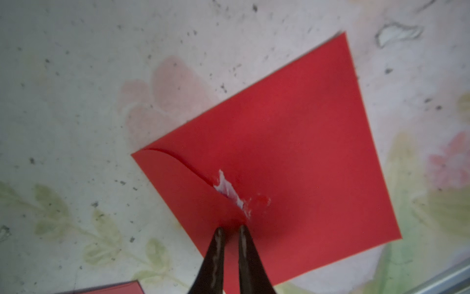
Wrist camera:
Am I to the right of the red envelope near (286,138), meaning I should slide left? Yes or no? Answer: no
camera image wise should i go up or down to be aiming at the red envelope near (286,138)
Tell me briefly. Answer: Up.
How far ahead, along the approach direction, is the red envelope near (286,138) from the gripper fingers? Tell me briefly. Answer: 11 mm.
